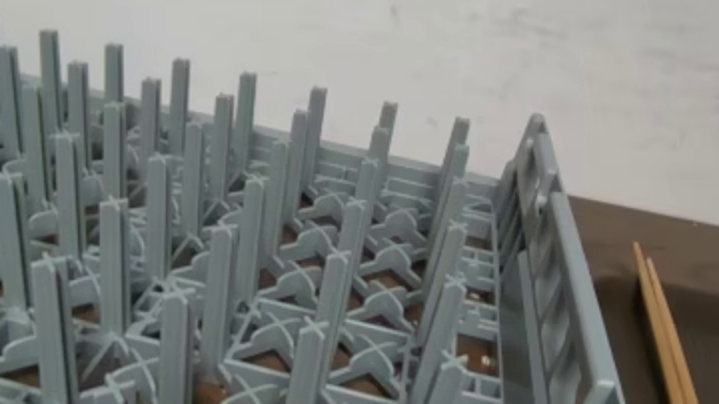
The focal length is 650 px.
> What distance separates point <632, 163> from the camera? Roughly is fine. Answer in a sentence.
Seen from the camera, point <632, 163> lies at a depth of 61 centimetres.
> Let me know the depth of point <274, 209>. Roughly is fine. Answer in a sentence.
The scene depth at point <274, 209> is 41 centimetres.
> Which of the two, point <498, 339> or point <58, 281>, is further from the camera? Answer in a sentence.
Ranking point <498, 339> and point <58, 281> by depth, the farther comes out as point <498, 339>.
